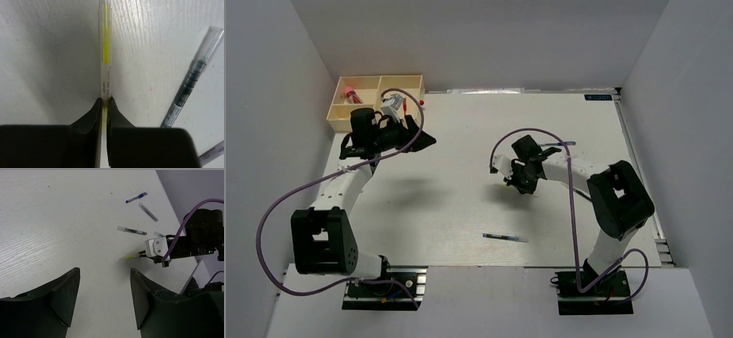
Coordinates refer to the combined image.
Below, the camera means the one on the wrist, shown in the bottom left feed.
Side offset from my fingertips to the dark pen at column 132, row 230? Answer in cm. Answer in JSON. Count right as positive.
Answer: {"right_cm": 8.2}
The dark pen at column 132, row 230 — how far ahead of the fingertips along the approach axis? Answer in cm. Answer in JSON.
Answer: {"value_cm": 28.6}
